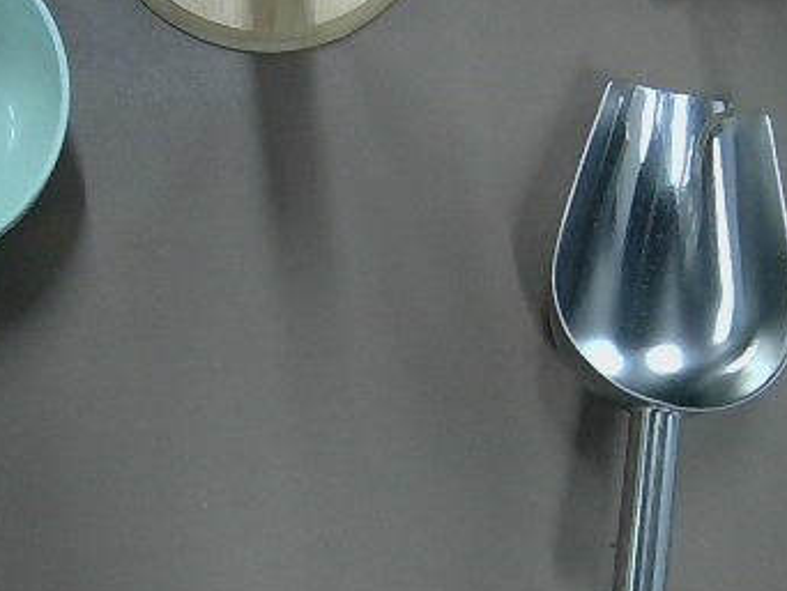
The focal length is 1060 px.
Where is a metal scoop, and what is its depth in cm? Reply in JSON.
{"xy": [670, 265], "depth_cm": 43.0}
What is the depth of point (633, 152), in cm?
44.1
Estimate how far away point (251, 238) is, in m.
0.449
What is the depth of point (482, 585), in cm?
43.6
